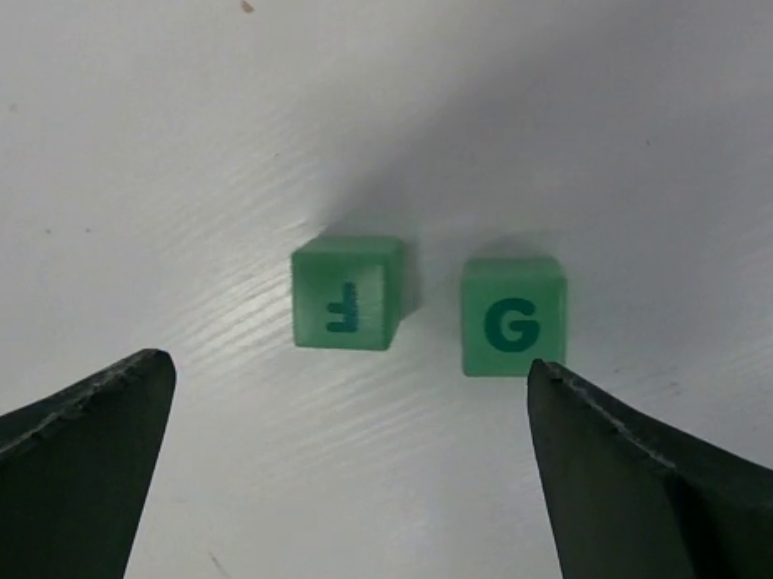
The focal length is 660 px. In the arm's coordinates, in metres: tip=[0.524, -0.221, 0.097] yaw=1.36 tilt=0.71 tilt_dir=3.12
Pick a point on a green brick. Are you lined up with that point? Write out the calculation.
Green brick: pixel (511, 296)
Spot straight below the gripper: (377, 326)
Gap right in the image: about 0.038 m
Gap up in the image: about 0.010 m
Image right, in the arm's axes = (cos(yaw), sin(yaw)) = (cos(1.36), sin(1.36)) = (0.209, 0.978)
Image up, in the arm's axes = (-sin(yaw), cos(yaw)) = (-0.978, 0.209)
Move = gap right * image right + gap up * image up = 0.038 * (0.209, 0.978) + 0.010 * (-0.978, 0.209) = (-0.002, 0.039) m
Target = tip + move = (0.524, -0.221) + (-0.002, 0.039) = (0.522, -0.182) m
Distance to move = sqrt((-0.002)^2 + 0.039^2) = 0.039 m
Lined up (within 0.02 m)? 0.039 >= 0.02, so no
